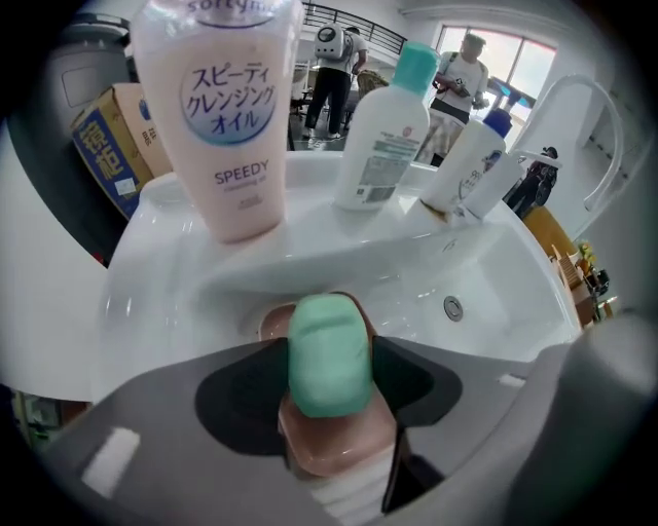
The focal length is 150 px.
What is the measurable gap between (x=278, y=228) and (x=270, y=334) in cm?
8.8

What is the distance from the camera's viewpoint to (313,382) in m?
0.080

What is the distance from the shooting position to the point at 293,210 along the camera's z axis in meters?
0.126

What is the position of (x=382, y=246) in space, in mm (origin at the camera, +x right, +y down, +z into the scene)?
(49, -15, 135)

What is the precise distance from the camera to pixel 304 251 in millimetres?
112

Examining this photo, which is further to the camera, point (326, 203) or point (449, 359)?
point (326, 203)

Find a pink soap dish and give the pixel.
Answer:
(339,452)

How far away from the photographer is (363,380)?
0.269 feet

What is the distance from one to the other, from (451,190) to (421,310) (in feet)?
0.723

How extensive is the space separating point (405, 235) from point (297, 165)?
0.124 metres

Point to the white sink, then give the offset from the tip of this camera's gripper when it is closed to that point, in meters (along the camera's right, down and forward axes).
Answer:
(432,247), offset (0.124, -0.073, 0.066)

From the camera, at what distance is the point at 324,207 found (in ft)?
0.440

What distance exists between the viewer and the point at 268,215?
0.334 ft

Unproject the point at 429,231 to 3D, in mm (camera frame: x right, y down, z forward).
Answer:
(112, -35, 155)

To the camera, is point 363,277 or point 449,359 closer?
point 449,359

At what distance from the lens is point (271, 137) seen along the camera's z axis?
63 millimetres

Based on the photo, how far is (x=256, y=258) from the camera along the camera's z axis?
0.337 ft

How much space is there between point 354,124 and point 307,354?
0.493ft

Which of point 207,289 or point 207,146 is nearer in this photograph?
point 207,146
